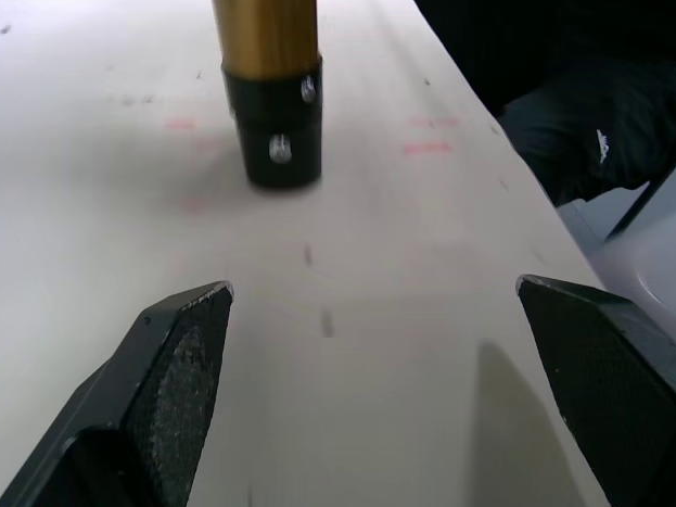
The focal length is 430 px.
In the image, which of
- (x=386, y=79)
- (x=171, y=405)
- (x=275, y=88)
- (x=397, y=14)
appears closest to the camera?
(x=171, y=405)

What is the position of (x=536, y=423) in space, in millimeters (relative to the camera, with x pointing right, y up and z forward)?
(44, -38, 93)

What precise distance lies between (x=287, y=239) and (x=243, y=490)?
0.072 m

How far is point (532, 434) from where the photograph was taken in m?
0.092

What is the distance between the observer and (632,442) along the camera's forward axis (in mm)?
65

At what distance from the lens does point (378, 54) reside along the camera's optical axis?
246 millimetres

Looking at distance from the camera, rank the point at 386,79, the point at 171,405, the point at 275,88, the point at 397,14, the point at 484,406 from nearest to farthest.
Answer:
the point at 171,405, the point at 484,406, the point at 275,88, the point at 386,79, the point at 397,14

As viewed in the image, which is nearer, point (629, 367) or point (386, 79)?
point (629, 367)

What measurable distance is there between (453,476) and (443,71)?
214mm

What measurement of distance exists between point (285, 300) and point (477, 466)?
2.38 inches

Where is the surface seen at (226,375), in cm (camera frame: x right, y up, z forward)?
(-2.6, -2.8, 9.7)

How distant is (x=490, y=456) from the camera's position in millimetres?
89

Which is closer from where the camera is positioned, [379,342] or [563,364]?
[563,364]

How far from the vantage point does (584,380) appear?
7.8 cm

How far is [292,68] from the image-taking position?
0.127m

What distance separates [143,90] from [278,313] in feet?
0.482

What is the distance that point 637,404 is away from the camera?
0.065 m

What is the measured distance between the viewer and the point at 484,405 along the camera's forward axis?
97mm

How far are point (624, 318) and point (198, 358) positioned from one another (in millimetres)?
73

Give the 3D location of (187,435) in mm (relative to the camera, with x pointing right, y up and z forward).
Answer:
(-26, -31, 72)

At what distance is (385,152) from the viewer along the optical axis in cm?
17.1

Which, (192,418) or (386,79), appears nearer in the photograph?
(192,418)

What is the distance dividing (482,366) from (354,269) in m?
0.044
